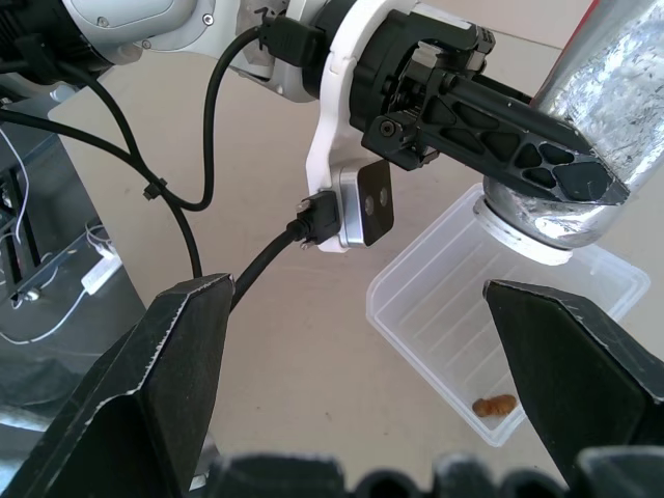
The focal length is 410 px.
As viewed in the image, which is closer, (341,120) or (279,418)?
(341,120)

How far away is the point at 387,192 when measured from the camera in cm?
19.2

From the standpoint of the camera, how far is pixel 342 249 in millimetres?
189

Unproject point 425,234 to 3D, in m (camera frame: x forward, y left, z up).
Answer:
(0.288, -0.070, 0.010)

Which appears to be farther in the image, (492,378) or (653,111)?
(492,378)

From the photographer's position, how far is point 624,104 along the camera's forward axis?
0.384ft

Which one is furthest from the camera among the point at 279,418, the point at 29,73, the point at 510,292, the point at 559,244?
the point at 279,418

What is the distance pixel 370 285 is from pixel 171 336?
0.749ft

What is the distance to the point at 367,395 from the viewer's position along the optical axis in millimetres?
259

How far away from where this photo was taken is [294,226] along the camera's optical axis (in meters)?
0.169

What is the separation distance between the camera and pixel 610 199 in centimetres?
12.4

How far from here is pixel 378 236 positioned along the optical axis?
190mm

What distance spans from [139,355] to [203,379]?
0.74 inches

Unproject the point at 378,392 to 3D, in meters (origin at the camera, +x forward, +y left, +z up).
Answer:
(0.258, -0.033, -0.091)

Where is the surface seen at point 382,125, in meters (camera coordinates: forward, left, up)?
(0.150, -0.021, 0.046)

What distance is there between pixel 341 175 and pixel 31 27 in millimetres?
150

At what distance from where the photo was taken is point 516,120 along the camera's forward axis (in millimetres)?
123

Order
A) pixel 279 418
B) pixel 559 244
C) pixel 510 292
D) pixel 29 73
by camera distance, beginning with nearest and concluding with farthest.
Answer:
1. pixel 510 292
2. pixel 559 244
3. pixel 29 73
4. pixel 279 418

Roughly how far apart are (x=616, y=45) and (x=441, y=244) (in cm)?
17.9

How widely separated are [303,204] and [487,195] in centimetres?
7.3

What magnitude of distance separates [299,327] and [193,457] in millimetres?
230

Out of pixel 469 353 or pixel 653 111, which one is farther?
pixel 469 353

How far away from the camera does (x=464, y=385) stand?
23.9cm
